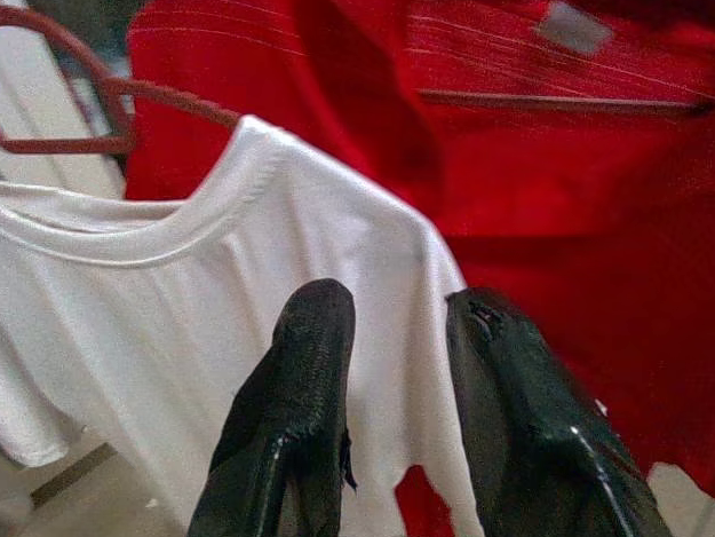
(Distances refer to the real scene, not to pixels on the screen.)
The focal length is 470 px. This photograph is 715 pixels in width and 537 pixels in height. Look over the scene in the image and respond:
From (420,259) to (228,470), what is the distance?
14.4 cm

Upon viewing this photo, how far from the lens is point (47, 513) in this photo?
839 mm

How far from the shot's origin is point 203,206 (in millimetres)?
198

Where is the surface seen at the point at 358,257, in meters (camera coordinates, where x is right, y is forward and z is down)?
(0.000, 0.198, -0.005)

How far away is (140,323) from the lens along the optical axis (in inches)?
10.40

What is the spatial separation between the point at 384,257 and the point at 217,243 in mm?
75

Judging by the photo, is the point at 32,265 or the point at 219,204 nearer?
the point at 219,204

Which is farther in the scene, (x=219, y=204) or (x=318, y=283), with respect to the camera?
(x=219, y=204)

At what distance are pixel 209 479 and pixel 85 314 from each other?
0.859 feet

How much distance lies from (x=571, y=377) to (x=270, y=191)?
142mm

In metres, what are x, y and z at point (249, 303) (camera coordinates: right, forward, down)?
(-0.052, 0.223, 0.017)

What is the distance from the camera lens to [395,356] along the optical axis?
22.9 cm

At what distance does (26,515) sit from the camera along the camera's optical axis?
826 millimetres

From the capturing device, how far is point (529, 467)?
0.198ft

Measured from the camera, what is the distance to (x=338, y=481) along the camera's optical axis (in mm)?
69

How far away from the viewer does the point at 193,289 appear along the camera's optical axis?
0.230m

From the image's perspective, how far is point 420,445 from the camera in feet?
0.858

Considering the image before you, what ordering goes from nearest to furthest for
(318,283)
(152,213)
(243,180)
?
(318,283) → (243,180) → (152,213)

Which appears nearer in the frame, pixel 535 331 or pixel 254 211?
pixel 535 331

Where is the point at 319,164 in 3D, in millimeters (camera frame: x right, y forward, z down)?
(-14, 174, -39)

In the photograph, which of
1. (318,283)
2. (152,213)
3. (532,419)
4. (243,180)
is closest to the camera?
(532,419)

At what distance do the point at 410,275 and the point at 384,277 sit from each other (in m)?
0.011

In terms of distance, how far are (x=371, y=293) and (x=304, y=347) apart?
137 millimetres
